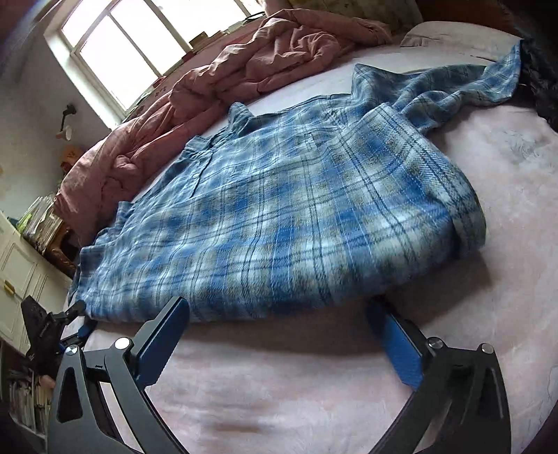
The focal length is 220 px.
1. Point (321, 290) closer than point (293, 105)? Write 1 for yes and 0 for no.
1
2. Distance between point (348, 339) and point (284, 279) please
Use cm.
About 4.6 cm, straight-line.
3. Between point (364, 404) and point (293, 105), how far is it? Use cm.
Around 44.1 cm.
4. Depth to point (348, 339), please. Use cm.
Estimated at 9.5 cm.
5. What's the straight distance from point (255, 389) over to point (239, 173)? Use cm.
It comes to 24.0 cm.
